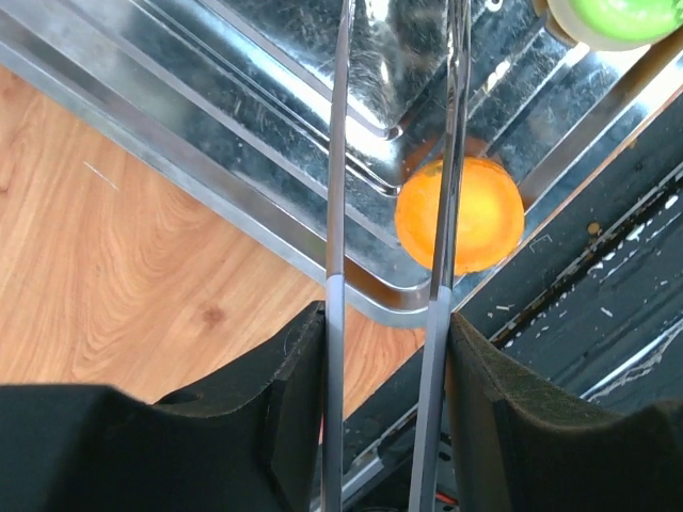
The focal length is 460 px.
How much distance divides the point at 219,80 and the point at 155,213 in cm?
8.9

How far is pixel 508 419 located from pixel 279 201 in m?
0.215

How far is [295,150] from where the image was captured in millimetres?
248

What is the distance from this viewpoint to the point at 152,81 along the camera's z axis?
0.246m

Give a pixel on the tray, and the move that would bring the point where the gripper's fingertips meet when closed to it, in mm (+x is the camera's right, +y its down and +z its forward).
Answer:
[250, 171], offset (-64, -66, 109)

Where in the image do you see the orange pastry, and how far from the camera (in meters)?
[487, 213], 0.218 meters

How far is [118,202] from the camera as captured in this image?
281 millimetres

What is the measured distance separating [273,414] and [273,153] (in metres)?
0.195

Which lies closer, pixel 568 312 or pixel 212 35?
pixel 212 35

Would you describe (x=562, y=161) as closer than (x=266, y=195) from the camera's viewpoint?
Yes

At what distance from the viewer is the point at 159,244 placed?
289 millimetres

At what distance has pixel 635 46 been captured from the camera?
0.177 meters

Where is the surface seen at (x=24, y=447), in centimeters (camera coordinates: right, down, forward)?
(-2.2, 1.3, 3.4)

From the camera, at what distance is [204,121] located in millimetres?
250

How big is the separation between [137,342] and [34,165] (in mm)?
125

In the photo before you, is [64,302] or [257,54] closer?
[257,54]

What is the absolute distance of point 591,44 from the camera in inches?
7.30

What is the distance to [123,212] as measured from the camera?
0.931 ft

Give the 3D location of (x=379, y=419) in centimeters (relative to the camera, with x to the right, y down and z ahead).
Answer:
(2.9, 12.2, 34.0)
